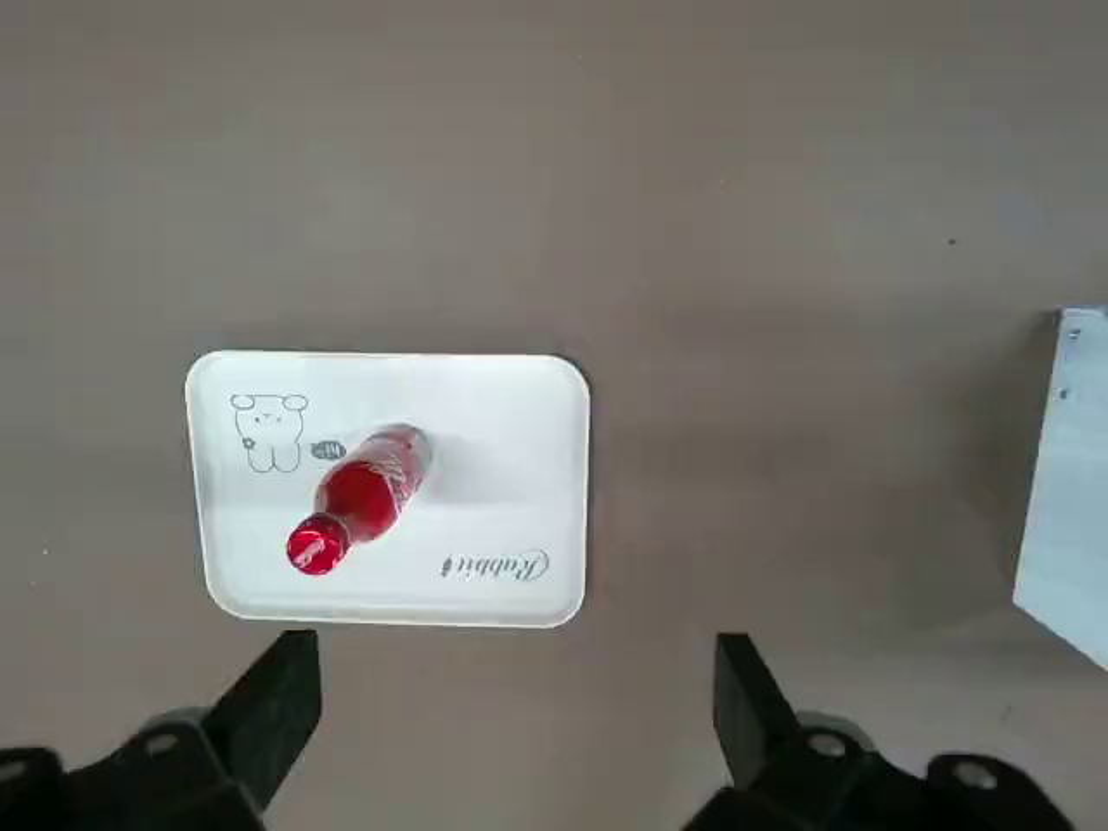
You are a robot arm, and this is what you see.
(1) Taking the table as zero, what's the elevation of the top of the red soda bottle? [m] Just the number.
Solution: 0.187
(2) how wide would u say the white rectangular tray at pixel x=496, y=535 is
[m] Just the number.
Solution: 0.222
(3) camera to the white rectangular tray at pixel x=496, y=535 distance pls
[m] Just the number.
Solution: 0.538
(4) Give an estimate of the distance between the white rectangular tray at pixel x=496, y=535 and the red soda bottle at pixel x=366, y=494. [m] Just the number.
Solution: 0.162
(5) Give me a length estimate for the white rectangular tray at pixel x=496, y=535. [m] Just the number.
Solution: 0.313
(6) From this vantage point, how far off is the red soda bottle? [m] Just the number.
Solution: 0.397
